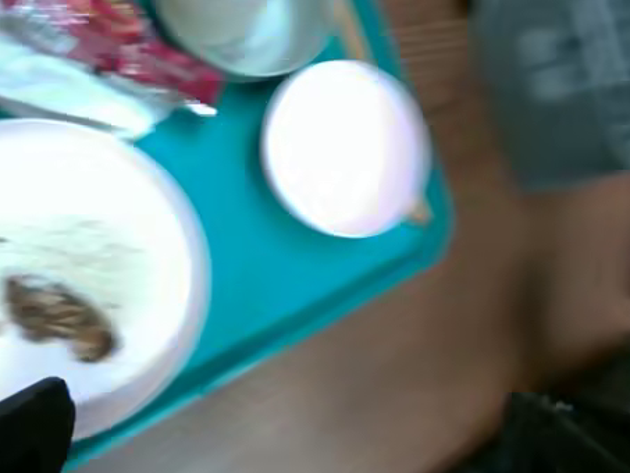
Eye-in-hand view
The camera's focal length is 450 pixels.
The red printed snack wrapper @ (x=89, y=27) - right of the hand or not? Answer yes or no. Answer: no
How far are the gripper fingertips from the teal plastic serving tray @ (x=296, y=276)? Give it in inches. Reply in plain English. Answer: Distance from the claw tips to the teal plastic serving tray @ (x=296, y=276) is estimated at 9.6 inches.
how far do the fingers have to go forward to get to the red printed snack wrapper @ (x=89, y=27)
Give it in inches. Reply in plain English. Answer: Projected onto the approach axis, the distance from the fingertips to the red printed snack wrapper @ (x=89, y=27) comes to 8.8 inches.
Is the red printed snack wrapper @ (x=89, y=27) higher or lower than the gripper's aim point in the wrist camera, and by what distance? Give it in inches. Reply in plain English. Answer: Looking through the wrist camera, the vertical separation between the gripper's forward line and the red printed snack wrapper @ (x=89, y=27) is 2.8 inches up.
